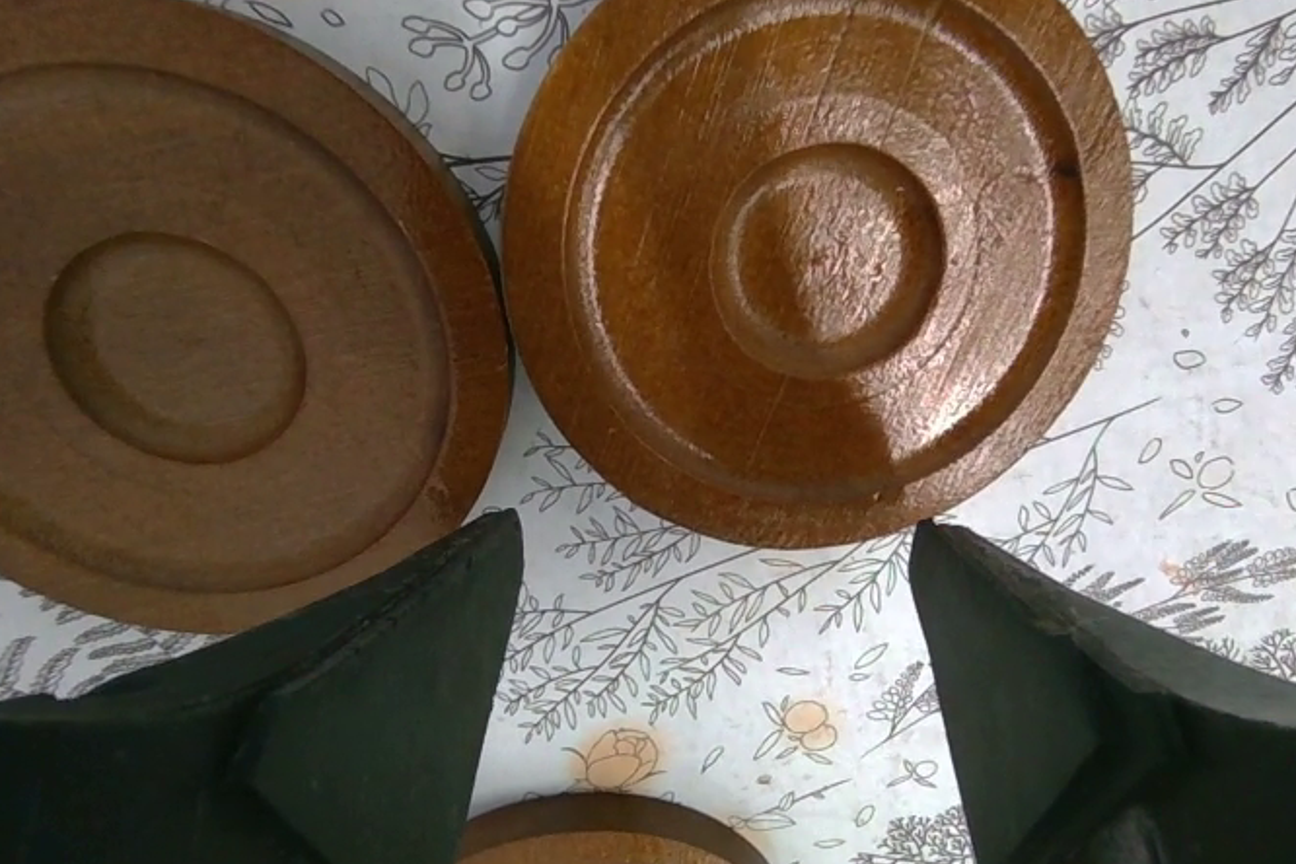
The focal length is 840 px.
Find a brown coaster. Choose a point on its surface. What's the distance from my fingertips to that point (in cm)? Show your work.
Where the fingertips would meet: pixel (717, 544), depth ~ 14.9 cm
Brown coaster: pixel (814, 244), depth ~ 14.7 cm
Forward = object depth - fingertip depth = 14.7 - 14.9 = -0.2 cm
Right of the fingertips ~ 1.7 cm
Down from the fingertips ~ -5.3 cm
Straight-line distance = sqrt(forward**2 + right**2 + down**2) = sqrt((-0.2)**2 + 1.7**2 + (-5.3)**2) = 5.6 cm
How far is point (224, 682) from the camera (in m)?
0.074
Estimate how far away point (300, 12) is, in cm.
12.9
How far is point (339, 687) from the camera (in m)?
0.081
